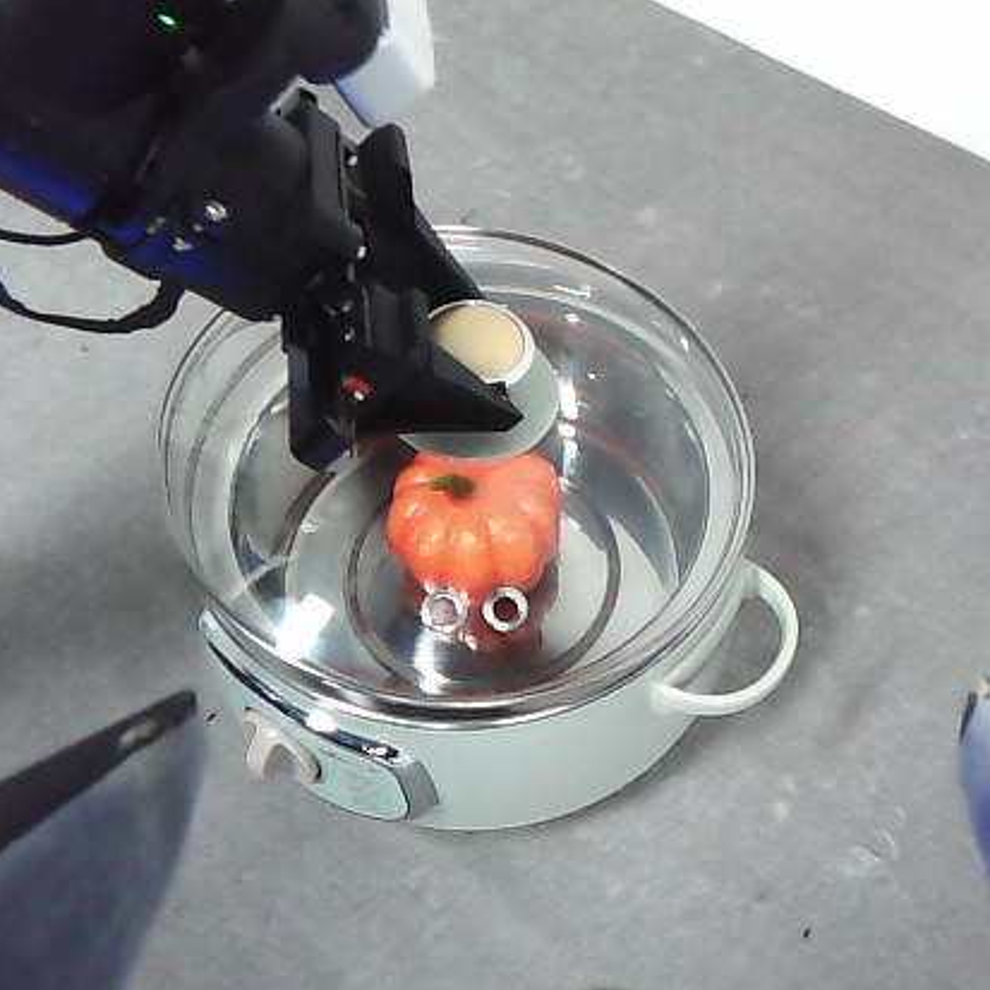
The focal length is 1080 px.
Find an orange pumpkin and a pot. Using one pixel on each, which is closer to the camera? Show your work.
Orange pumpkin: pixel (468, 526), depth ≈ 46.5 cm
Pot: pixel (401, 713), depth ≈ 39.8 cm
Comparison: 39.8 < 46.5
Answer: pot
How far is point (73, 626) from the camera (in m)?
0.561
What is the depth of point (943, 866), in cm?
50.0
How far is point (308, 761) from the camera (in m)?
0.428
